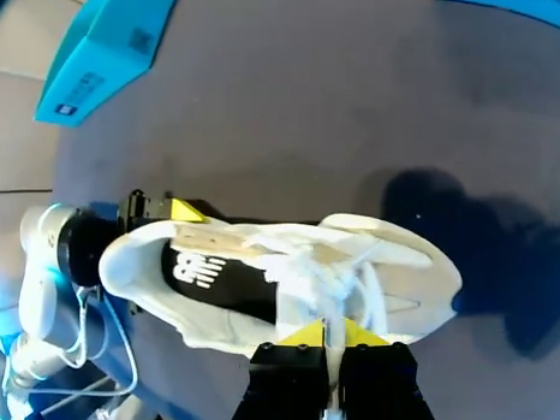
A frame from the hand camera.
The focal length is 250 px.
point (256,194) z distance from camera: 9.7in
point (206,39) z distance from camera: 11.2in
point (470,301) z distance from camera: 6.5in
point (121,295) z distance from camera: 7.1in
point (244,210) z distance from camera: 9.9in
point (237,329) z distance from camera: 7.5in
